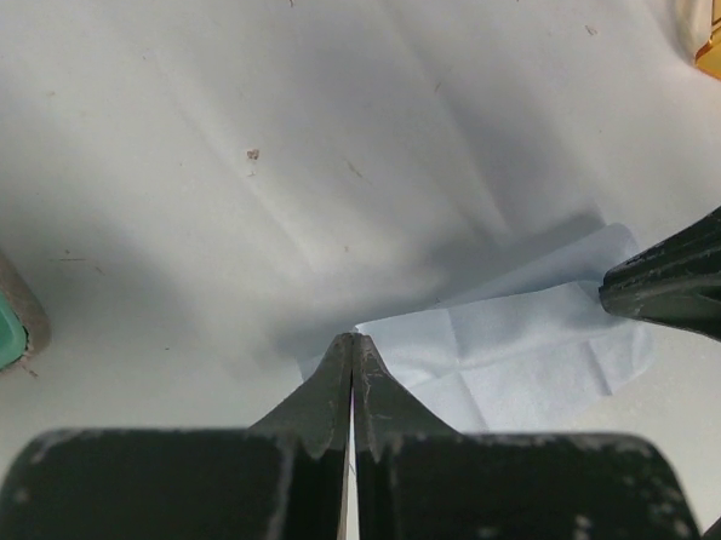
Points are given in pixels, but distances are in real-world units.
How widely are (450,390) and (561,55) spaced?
5.50 inches

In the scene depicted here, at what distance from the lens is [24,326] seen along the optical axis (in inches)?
5.49

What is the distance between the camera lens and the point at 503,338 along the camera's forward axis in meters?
0.18

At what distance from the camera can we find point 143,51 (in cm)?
15.9

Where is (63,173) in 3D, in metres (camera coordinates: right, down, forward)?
(-0.099, -0.032, 0.156)

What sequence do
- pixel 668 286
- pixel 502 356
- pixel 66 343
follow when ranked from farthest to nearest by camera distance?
pixel 502 356 > pixel 66 343 > pixel 668 286

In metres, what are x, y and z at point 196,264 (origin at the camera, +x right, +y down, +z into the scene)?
(-0.057, -0.002, 0.164)

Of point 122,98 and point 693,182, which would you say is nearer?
point 122,98

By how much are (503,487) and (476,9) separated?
191 mm

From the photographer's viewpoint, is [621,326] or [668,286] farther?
[621,326]

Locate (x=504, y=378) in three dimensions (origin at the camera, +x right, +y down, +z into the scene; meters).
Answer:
(0.057, 0.043, 0.187)

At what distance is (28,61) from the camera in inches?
6.02

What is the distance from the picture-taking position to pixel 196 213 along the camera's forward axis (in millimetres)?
164

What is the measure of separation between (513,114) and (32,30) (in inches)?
6.70

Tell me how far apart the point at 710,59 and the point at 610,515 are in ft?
0.76

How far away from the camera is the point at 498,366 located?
0.610 ft

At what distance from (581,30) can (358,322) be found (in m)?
0.15

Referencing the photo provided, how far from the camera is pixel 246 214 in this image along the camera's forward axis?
16.7 cm

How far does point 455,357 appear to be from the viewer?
0.581 ft

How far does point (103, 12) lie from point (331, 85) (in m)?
0.08

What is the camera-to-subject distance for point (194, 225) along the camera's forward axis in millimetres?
164

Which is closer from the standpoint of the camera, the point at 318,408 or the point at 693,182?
the point at 318,408

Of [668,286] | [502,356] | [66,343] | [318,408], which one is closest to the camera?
[318,408]
